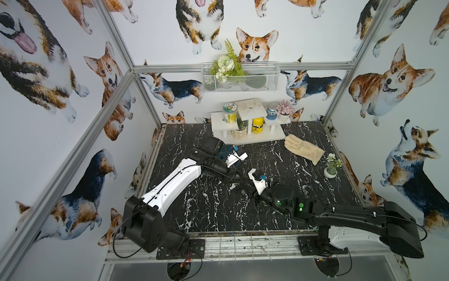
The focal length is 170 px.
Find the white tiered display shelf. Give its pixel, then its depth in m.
(251, 125), 1.098 m
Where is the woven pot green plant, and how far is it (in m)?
(241, 133), 1.081 m
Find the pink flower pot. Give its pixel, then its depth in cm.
(284, 110), 94.6 cm
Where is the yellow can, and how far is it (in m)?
(258, 123), 1.095 m
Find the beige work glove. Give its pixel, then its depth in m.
(309, 151), 1.084 m
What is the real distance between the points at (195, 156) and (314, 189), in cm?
68.2
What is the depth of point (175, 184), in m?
0.49
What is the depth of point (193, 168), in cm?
54.0
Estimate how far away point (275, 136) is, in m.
1.16
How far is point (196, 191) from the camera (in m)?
0.93
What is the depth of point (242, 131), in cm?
108.0
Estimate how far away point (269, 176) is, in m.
0.98
